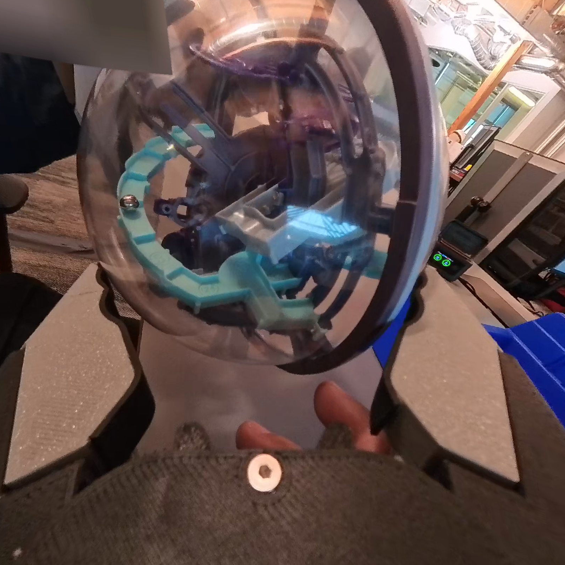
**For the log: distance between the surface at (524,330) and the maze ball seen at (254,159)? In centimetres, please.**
approximately 42.0 centimetres

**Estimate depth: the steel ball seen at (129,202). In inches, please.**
approximately 3.7 inches

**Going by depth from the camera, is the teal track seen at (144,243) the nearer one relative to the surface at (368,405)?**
yes

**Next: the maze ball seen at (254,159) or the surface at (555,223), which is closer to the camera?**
the maze ball seen at (254,159)

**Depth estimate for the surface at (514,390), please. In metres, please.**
approximately 0.073 metres

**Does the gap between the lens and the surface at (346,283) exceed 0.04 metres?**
yes

